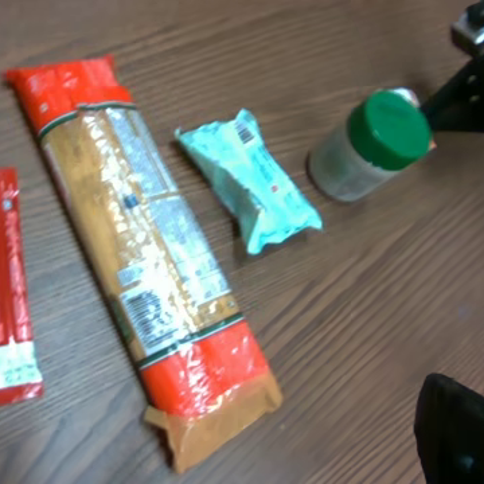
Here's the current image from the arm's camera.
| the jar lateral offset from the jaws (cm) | 15.9 to the right |
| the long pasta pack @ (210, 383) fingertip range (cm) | 19.3 |
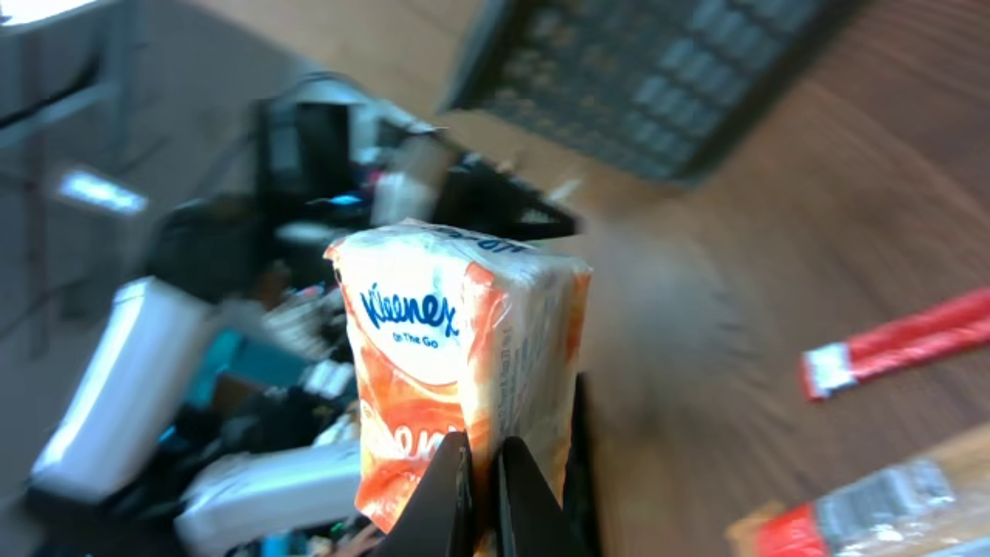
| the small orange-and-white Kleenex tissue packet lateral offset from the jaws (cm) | 0.4 to the left |
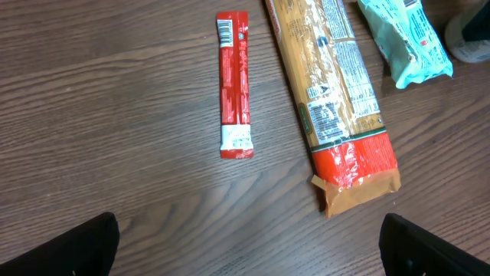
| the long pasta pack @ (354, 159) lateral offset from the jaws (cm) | 10.8 to the right |
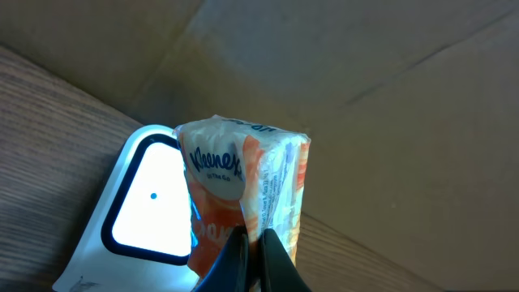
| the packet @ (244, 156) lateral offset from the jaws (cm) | 0.4 to the left |
